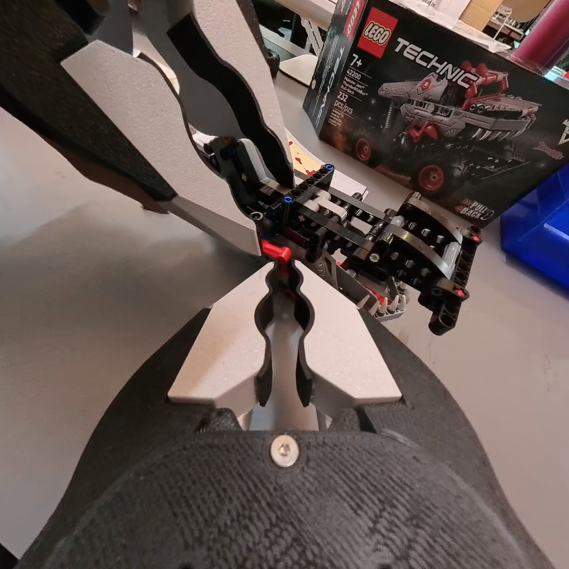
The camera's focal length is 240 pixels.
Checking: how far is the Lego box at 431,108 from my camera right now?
It's roughly 26.6 centimetres from the lens.
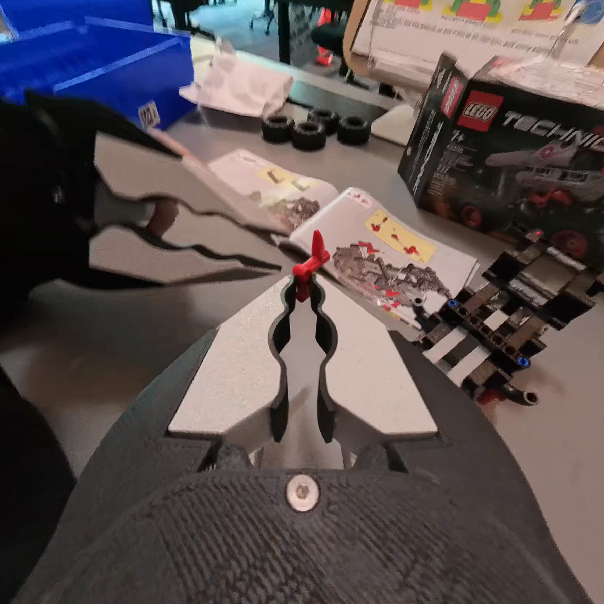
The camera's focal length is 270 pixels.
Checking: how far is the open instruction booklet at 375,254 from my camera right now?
It's roughly 30.7 centimetres from the lens.
